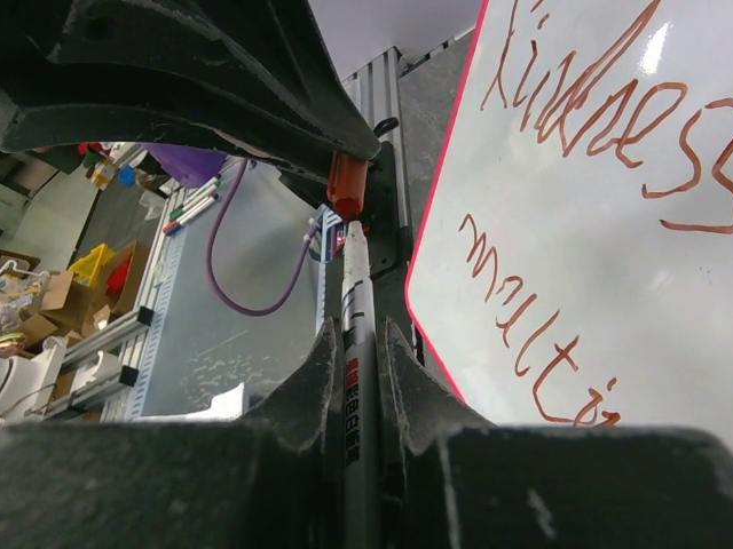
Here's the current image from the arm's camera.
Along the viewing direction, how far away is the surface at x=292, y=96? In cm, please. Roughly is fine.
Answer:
About 16 cm.
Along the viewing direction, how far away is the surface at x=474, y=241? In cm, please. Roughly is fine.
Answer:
About 35 cm.
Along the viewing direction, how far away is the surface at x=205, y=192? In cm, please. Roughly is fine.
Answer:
About 93 cm.
